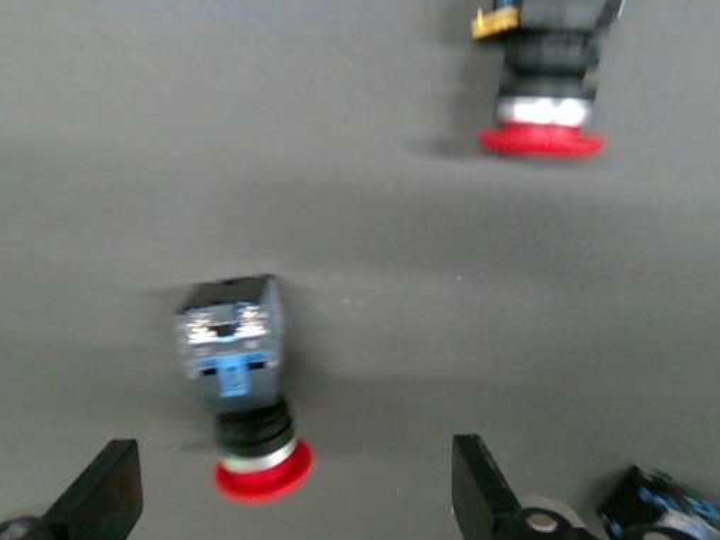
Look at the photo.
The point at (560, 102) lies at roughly 171 millimeters from the camera.
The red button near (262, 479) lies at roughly 216 millimeters from the camera.
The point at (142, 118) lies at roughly 190 millimeters from the camera.
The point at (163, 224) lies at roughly 204 millimeters from the camera.
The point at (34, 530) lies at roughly 106 millimeters from the camera.
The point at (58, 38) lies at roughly 178 millimeters from the camera.
